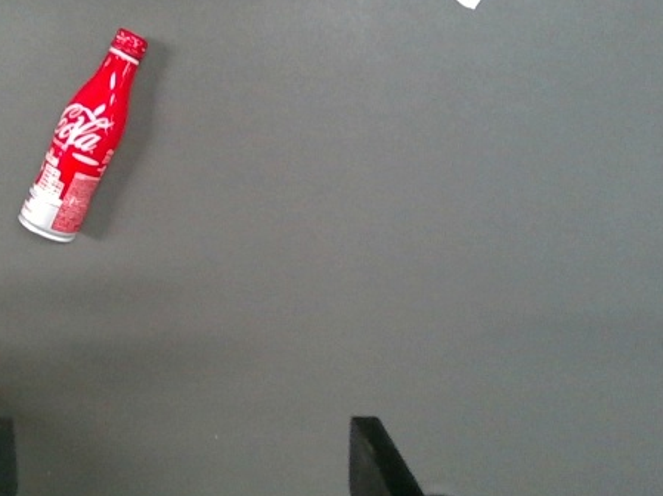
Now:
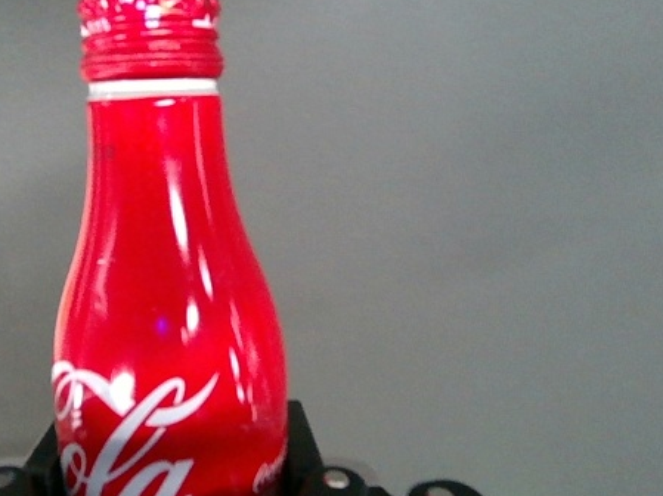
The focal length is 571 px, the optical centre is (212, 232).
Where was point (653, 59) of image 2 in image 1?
[529, 141]
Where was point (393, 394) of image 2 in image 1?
[249, 369]
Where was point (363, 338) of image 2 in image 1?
[237, 306]
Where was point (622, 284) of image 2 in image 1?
[471, 333]
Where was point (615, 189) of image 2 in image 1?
[480, 243]
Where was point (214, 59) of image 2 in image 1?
moved
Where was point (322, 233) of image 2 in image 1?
[226, 197]
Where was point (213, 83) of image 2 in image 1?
moved
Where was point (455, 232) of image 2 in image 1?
[338, 235]
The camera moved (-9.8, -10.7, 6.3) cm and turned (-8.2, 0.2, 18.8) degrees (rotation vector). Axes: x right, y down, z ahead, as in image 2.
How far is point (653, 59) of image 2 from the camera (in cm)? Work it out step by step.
Same point in image 1: (529, 141)
Lens distortion: small
Corrected for the turn = (529, 141) rotated by (8.2, -0.2, -18.8) degrees = (479, -47)
Parallax in x = 479 - 653 = -174 px
Pixels from centre = 479 - 212 = 267 px
Depth = (focal length * move right - pixels from centre * move ahead) / parallax = (571 * (-9.8) - 267 * 6.3) / (-174) = (-5595.8 - 1682.1) / (-174) = -7277.9 / (-174) = 41.8 cm
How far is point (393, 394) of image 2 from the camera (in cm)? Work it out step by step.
Same point in image 1: (249, 369)
Lens distortion: small
Corrected for the turn = (249, 369) rotated by (8.2, -0.2, -18.8) degrees = (274, 268)
Parallax in y = 268 - 394 = -126 px
Pixels from centre = 268 - 232 = 36 px
Depth = (focal length * move down - pixels from centre * move ahead) / parallax = (571 * (-10.7) - 36 * 6.3) / (-126) = (-6109.7 - 226.8) / (-126) = -6336.5 / (-126) = 50.3 cm
